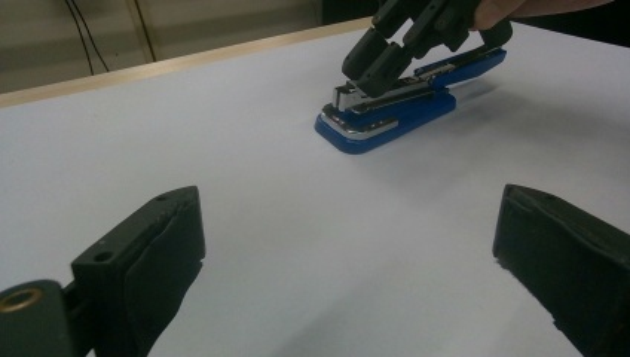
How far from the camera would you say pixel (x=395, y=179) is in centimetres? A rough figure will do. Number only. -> 23
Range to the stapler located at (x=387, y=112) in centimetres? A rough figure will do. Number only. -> 26
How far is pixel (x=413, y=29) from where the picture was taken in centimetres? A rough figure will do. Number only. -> 23
